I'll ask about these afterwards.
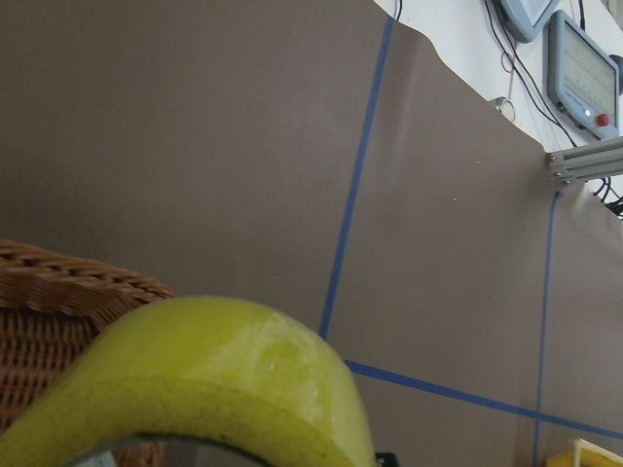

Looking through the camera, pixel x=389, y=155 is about 54.8 cm away.
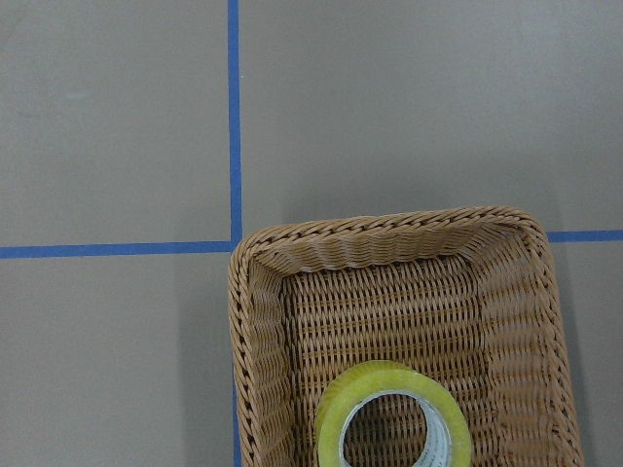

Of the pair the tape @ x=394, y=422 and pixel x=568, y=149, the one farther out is pixel x=568, y=149.
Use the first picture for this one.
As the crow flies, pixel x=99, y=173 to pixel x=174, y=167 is 5.6 cm.
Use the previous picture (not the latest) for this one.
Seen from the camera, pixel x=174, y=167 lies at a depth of 38.2 cm.
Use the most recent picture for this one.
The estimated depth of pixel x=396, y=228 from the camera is 34.7 cm.
